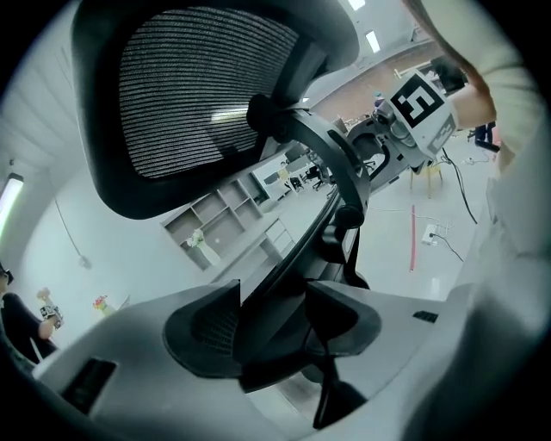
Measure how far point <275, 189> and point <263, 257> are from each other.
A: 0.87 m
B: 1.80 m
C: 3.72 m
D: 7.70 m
C

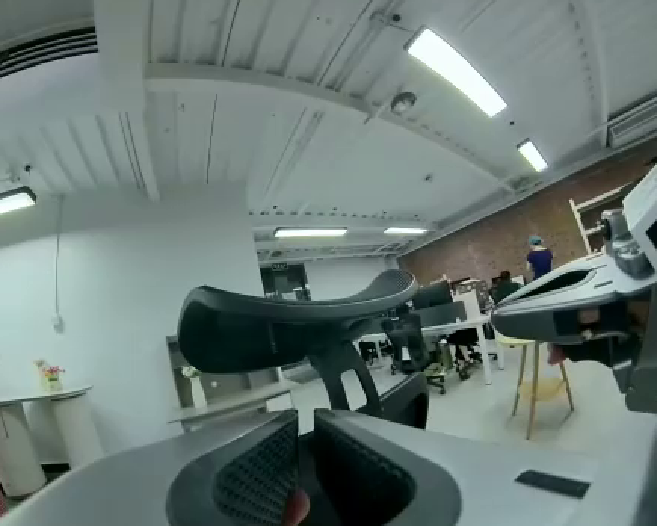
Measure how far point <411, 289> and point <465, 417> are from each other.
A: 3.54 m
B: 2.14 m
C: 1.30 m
B

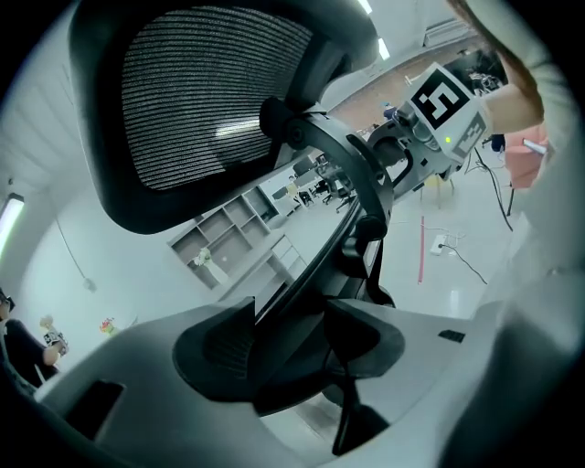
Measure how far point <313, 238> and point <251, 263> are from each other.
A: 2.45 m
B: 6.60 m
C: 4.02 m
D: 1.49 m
D

